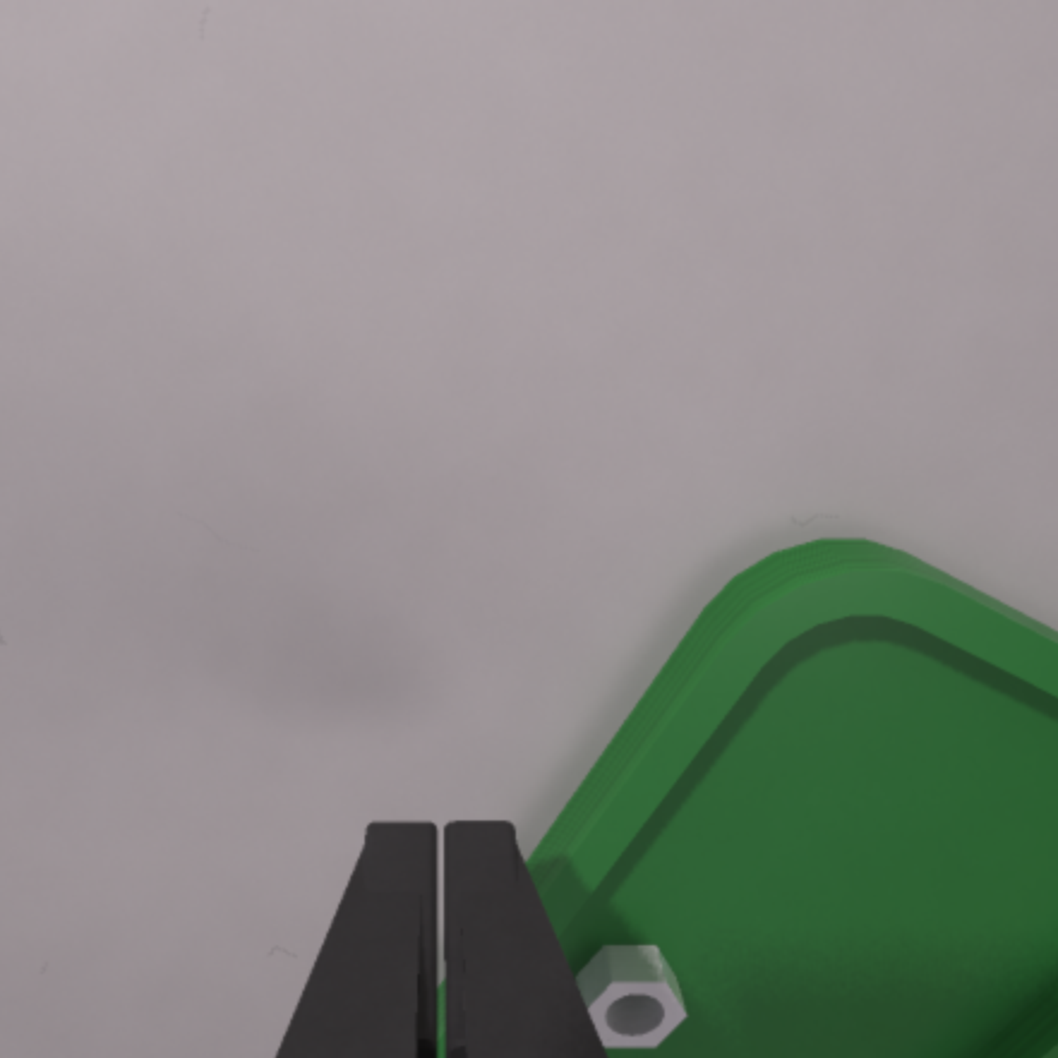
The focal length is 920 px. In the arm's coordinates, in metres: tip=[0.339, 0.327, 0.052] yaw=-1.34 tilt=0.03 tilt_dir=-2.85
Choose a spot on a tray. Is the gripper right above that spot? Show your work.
Tray: at (881, 860)
Where the gripper would land: (439, 724)
Error right in the image ≈ 0.076 m
Error up in the image ≈ -0.026 m
Image right, in the arm's axes = (cos(yaw), sin(yaw)) = (cos(-1.34), sin(-1.34)) = (0.229, -0.973)
Image up, in the arm's axes = (-sin(yaw), cos(yaw)) = (0.973, 0.229)
Move = error right · image right + error up · image up = 0.076 · (0.229, -0.973) + (-0.026) · (0.973, 0.229) = (-0.008, -0.080) m
New position = tip + move = (0.339, 0.327) + (-0.008, -0.080) = (0.331, 0.247) m
Length of the move = √((-0.008)² + (-0.080)²) = 0.080 m
Lined up (within 0.02 m)? 0.080 ≥ 0.02, so no
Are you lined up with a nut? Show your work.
Nut: at (636, 1011)
Where the gripper would land: (439, 724)
Error right in the image ≈ 0.036 m
Error up in the image ≈ -0.058 m
Image right, in the arm's axes = (cos(yaw), sin(yaw)) = (cos(-1.34), sin(-1.34)) = (0.229, -0.973)
Image up, in the arm's axes = (-sin(yaw), cos(yaw)) = (0.973, 0.229)
Move = error right · image right + error up · image up = 0.036 · (0.229, -0.973) + (-0.058) · (0.973, 0.229) = (-0.048, -0.048) m
New position = tip + move = (0.339, 0.327) + (-0.048, -0.048) = (0.291, 0.279) m
Length of the move = √((-0.048)² + (-0.048)²) = 0.068 m
Lined up (within 0.02 m)? 0.068 ≥ 0.02, so no
